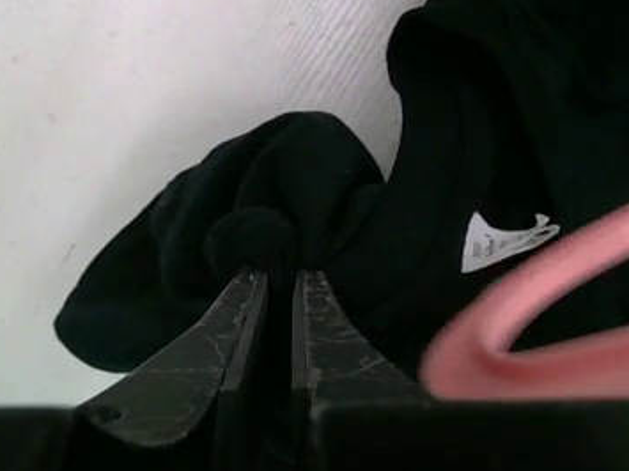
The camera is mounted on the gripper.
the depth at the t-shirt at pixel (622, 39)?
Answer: 10.6 inches
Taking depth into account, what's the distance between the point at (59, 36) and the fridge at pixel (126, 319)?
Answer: This image doesn't seem to have a fridge in it.
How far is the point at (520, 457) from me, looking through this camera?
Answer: 1.3 inches
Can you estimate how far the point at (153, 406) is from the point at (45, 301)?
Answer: 11.5 inches
